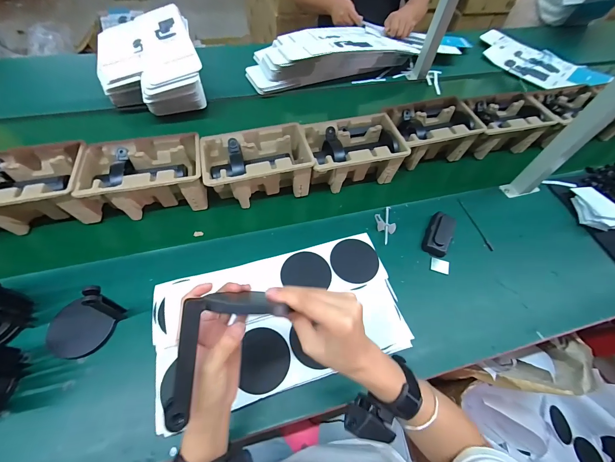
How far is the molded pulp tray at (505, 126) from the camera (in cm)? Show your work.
Endpoints: (464, 101), (558, 122)
Real size: about 26.9 cm
Apparent size = sqrt((558 - 464)^2 + (122 - 101)^2) = 96 px
Focal length: about 270 px
Distance = focal length * real size / apparent size = 270 * 26.9 / 96 = 75.7 cm
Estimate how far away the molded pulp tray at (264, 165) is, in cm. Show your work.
Endpoints: (201, 176), (313, 158)
Real size: about 25.6 cm
Apparent size = sqrt((313 - 201)^2 + (176 - 158)^2) = 113 px
Distance = focal length * real size / apparent size = 270 * 25.6 / 113 = 61.2 cm
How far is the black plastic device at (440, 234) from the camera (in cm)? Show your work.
Endpoints: (446, 214), (430, 255)
Real size: about 9.5 cm
Apparent size = sqrt((446 - 430)^2 + (255 - 214)^2) = 44 px
Distance = focal length * real size / apparent size = 270 * 9.5 / 44 = 58.3 cm
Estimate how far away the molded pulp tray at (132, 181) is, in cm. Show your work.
Endpoints: (73, 191), (201, 175)
Real size: about 27.5 cm
Apparent size = sqrt((201 - 73)^2 + (191 - 175)^2) = 129 px
Distance = focal length * real size / apparent size = 270 * 27.5 / 129 = 57.6 cm
